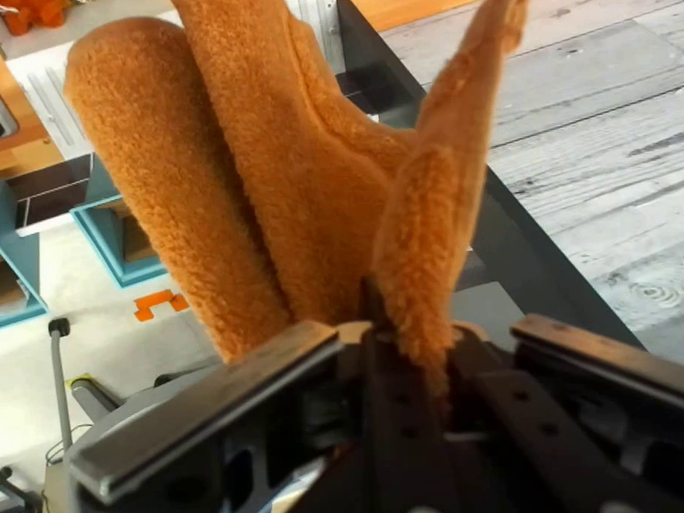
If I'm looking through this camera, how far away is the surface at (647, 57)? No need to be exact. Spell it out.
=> nineteen inches
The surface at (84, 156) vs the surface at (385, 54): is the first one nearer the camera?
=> no
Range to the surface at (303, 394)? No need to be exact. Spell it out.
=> four inches
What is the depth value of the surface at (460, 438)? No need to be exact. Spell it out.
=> four inches
